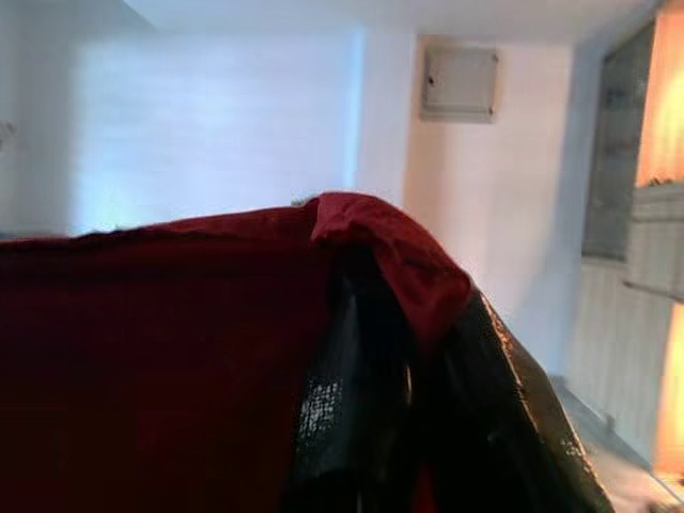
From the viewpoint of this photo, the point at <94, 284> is 11.1 cm away.
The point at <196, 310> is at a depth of 10.5 cm.
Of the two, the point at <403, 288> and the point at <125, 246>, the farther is the point at <125, 246>.
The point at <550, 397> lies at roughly 6.1 cm from the camera.
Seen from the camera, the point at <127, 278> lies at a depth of 11.0 cm.
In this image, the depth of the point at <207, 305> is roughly 10.4 cm.
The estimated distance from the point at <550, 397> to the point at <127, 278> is 9.8 cm.
